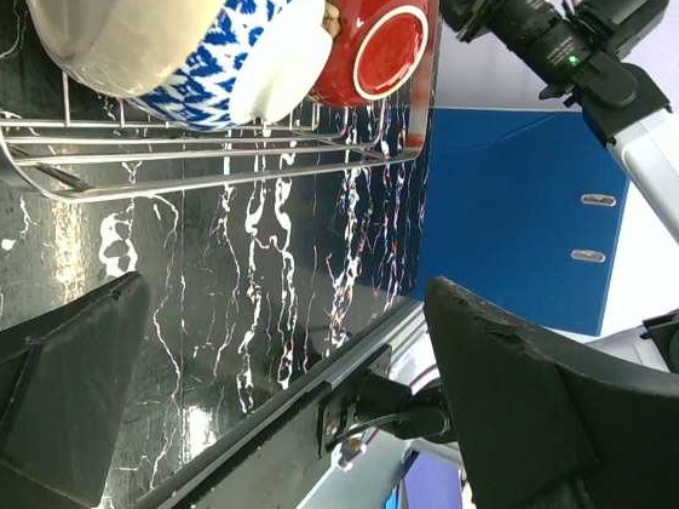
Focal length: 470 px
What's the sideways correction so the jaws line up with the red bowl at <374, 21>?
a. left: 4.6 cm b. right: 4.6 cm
b
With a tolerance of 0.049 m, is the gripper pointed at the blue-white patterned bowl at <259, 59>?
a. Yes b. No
a
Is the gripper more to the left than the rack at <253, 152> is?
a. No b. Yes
a
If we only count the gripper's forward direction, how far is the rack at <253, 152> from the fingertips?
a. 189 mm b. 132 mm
a
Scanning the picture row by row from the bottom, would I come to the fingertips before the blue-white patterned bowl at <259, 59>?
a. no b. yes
b
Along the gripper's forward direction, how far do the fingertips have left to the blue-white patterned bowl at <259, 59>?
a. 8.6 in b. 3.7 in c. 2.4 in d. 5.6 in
b
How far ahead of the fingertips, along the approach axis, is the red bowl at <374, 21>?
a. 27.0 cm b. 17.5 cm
b
